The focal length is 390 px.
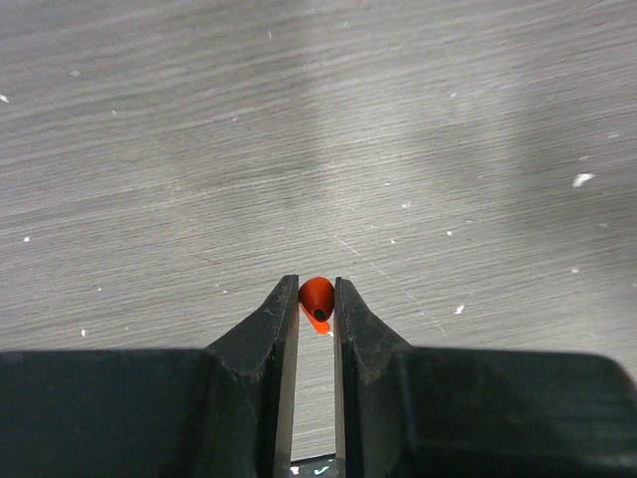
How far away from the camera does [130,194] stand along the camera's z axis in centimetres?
20.5

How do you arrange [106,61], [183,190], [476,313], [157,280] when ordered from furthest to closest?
1. [476,313]
2. [157,280]
3. [183,190]
4. [106,61]

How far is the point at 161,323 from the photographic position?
239 millimetres

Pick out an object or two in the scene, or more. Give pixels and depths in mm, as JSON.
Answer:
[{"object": "tiny orange earbud", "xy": [317, 297], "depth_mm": 134}]

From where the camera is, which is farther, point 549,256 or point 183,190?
point 549,256

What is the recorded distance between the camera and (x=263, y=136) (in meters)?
0.199

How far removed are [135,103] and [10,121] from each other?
0.060 m

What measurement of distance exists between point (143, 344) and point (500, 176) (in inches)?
9.38

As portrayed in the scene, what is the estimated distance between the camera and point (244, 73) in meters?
0.186

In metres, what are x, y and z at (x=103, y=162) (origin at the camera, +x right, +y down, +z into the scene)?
(-0.110, -0.040, 0.197)

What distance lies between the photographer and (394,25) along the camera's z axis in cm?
18.4

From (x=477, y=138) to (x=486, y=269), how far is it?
8.4 cm

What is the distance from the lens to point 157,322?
0.785 feet

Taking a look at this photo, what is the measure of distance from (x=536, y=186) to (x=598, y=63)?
0.223 feet

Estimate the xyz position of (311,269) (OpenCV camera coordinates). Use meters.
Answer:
(-0.005, 0.017, 0.234)

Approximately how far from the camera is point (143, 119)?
0.625ft

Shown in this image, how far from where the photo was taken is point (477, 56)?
19.3cm
